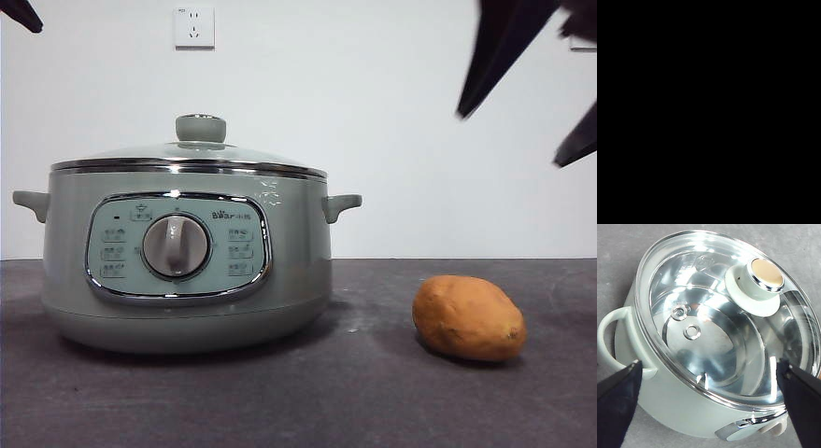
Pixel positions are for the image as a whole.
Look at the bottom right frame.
Prompt: Work out how far the lid located at [711, 334] is from the camera's viewpoint. In cm, please. Leave out the unit.
Response: 40.5

